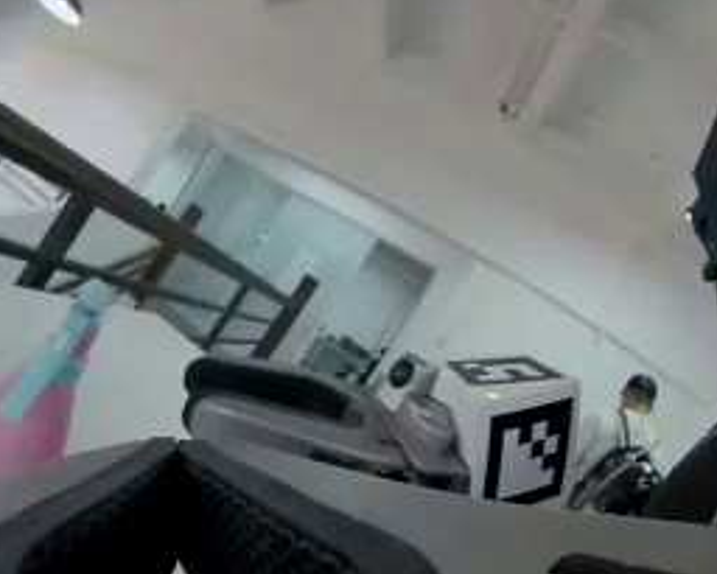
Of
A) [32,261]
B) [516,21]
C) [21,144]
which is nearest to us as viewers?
[21,144]

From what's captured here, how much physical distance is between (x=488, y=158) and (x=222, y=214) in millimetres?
3644

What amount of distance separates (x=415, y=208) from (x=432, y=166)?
1.396ft

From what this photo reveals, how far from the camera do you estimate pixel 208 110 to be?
4.018 m

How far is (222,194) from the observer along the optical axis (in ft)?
19.349

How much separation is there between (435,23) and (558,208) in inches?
75.80

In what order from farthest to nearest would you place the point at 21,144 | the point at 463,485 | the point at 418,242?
the point at 418,242
the point at 21,144
the point at 463,485

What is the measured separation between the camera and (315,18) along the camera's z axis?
13.554 feet

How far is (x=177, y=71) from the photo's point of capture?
4.048 meters

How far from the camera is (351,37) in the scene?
411.2 centimetres

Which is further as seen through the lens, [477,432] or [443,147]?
[443,147]

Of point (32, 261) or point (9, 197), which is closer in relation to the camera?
point (32, 261)

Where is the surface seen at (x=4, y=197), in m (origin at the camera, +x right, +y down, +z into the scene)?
(-3.924, -0.987, 3.566)

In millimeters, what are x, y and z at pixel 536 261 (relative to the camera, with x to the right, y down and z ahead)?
(1539, -192, 3900)

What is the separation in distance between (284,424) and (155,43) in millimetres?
5322

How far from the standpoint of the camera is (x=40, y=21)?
13.362 ft

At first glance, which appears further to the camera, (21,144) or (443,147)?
(443,147)

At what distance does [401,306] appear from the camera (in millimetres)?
6135

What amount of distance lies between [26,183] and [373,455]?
516.0 centimetres

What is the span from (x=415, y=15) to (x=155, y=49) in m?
2.914

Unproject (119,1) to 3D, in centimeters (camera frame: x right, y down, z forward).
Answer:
(-277.3, -375.9, 410.7)

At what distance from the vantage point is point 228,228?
5871 millimetres

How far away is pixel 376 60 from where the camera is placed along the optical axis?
4091 mm
